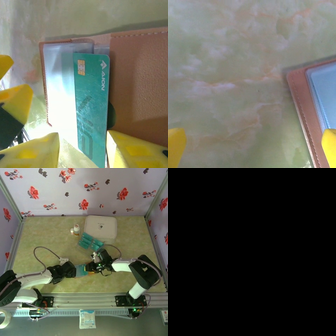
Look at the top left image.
what is distance between the spot at x=8, y=156 and the spot at x=58, y=11
Use inches. Round it.
Answer: 5 inches.
Which has more distance from the camera: the credit card at pixel x=91, y=105 or the spot at x=58, y=11?
Answer: The spot at x=58, y=11.
From where the camera sits, does the spot at x=89, y=36 lie nearer than the spot at x=3, y=138?
Answer: Yes.
Camera-to-spot at x=102, y=14 range (inches)? Round it.
Answer: 4 inches.
what depth is the spot at x=130, y=41 at
Use inches. Round it.
Answer: 3 inches.
the depth at the spot at x=106, y=68 (inches)? Round it.
Answer: 3 inches.
Determine whether the spot at x=8, y=156 is positioned at a distance of less than 1 inch from the camera.
Answer: No.
